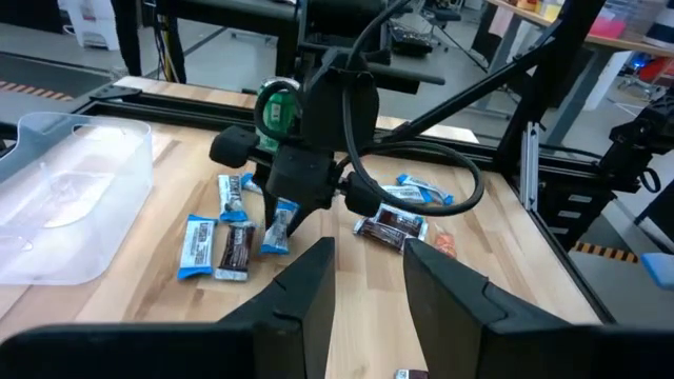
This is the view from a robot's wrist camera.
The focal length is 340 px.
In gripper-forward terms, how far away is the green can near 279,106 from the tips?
Approximately 387mm.
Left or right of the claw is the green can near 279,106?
Left.
